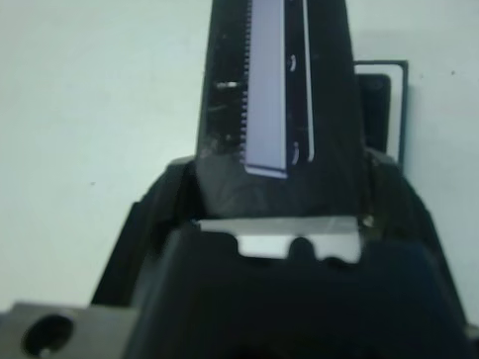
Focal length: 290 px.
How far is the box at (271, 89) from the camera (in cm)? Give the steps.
Real size ≈ 5.6 cm
Endpoints: (203, 92), (356, 87)
Apparent size = √((356 - 203)² + (92 - 87)²) = 153 px
Depth = focal length · real size / apparent size = 290 · 5.6 / 153 = 10.6 cm
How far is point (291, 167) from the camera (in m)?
0.10
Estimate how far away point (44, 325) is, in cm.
5.2
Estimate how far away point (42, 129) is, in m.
0.28
